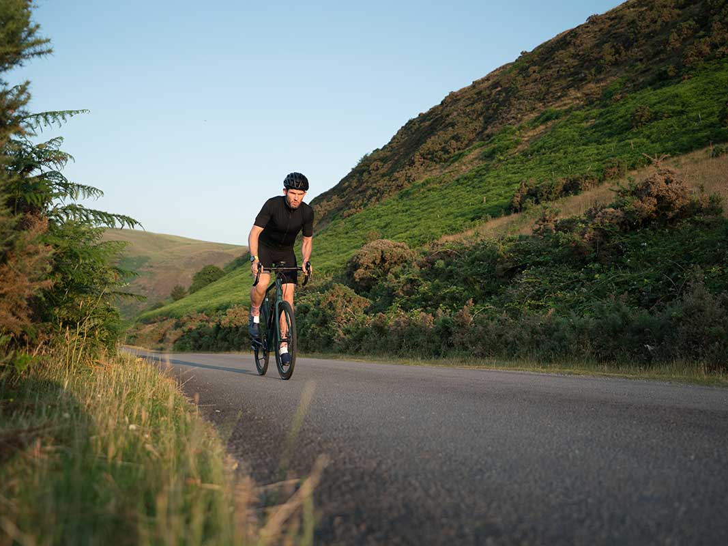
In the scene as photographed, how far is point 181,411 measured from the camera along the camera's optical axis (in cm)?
389

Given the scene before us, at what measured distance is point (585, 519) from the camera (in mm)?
1918

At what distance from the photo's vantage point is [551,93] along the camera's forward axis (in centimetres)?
5447

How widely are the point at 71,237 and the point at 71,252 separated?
23 centimetres

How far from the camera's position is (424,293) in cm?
1727

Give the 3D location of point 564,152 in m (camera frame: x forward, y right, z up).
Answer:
(37.85, 14.04, 8.43)

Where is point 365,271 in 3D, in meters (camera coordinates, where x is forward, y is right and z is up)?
(22.74, 0.06, 0.04)

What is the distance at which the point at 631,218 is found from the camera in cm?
1334

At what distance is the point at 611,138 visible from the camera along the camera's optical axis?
3532 cm

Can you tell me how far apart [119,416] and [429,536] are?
2281mm

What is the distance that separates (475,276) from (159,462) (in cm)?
1444

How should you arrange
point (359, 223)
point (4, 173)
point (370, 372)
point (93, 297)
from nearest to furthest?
point (4, 173) → point (93, 297) → point (370, 372) → point (359, 223)

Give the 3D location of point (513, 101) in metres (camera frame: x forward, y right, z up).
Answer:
(59.00, 16.29, 18.70)

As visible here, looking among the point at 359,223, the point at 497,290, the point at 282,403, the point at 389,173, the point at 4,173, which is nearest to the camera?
the point at 4,173

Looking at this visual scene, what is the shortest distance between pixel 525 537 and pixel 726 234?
11.7 m

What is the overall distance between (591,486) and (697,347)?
686 cm

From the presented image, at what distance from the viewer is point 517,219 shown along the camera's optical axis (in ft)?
90.0

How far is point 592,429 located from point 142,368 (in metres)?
4.99

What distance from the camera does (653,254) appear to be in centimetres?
1209

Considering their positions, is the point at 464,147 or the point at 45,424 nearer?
the point at 45,424

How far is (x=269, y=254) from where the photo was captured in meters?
7.49

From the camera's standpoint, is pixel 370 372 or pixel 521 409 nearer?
pixel 521 409

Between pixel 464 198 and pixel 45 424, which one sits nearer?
pixel 45 424
